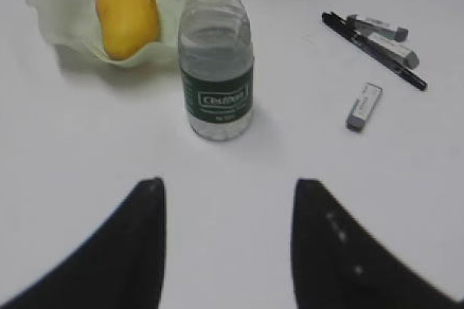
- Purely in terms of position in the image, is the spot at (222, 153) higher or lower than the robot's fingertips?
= higher
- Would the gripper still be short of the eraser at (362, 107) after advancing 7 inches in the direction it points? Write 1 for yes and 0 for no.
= 1
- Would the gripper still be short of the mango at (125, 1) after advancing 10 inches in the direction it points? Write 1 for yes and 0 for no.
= 1
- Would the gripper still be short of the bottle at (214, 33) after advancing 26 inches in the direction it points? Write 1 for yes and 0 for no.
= 0
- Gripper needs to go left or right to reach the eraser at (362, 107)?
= right
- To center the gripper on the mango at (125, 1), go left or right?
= left
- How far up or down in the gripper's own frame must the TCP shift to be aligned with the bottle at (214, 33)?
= 1.3 inches down
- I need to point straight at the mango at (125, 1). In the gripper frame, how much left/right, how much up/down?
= 3.8 inches left; 1.6 inches down
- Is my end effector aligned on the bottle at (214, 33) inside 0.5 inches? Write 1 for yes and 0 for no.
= 0
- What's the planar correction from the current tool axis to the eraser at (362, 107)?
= 5.1 inches right; 4.7 inches down
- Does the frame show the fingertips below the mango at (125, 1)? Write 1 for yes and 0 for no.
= 1
